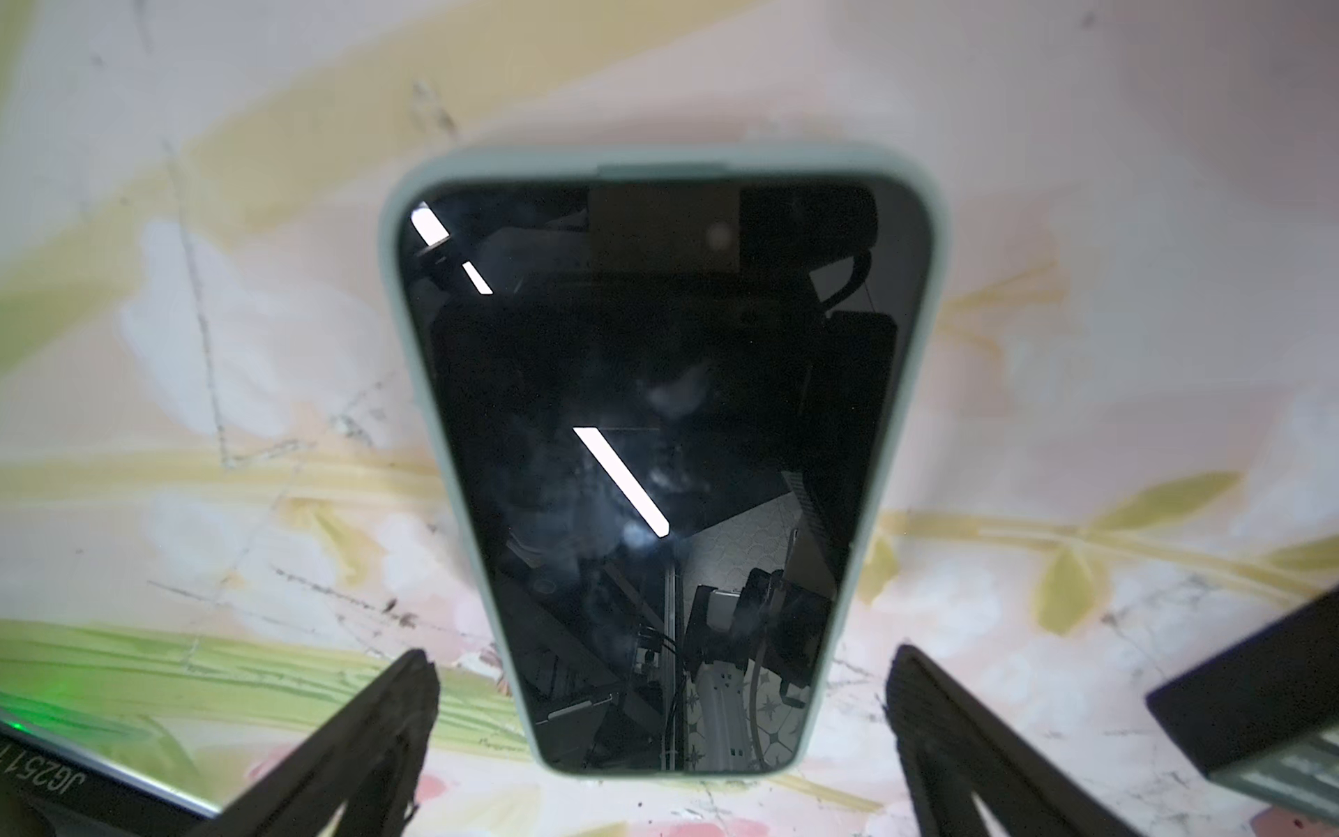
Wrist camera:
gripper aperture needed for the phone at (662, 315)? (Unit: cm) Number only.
8

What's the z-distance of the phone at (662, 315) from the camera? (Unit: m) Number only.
0.07

